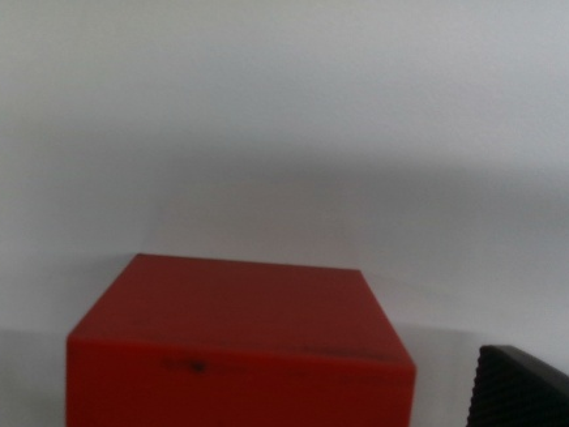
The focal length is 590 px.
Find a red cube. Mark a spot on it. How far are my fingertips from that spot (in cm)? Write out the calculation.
Where the fingertips would meet: pixel (243, 391), depth ~ 11.9 cm
Red cube: pixel (243, 370), depth ~ 9.0 cm
Ahead = object depth - fingertip depth = 9.0 - 11.9 = -2.9 cm
Right of the fingertips ~ -0.2 cm
Down from the fingertips ~ -1.1 cm
Total distance = sqrt(ahead**2 + right**2 + down**2) = sqrt((-2.9)**2 + (-0.2)**2 + (-1.1)**2) = 3.1 cm
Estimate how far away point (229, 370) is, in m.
0.091
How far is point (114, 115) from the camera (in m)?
0.129
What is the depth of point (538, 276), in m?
0.130
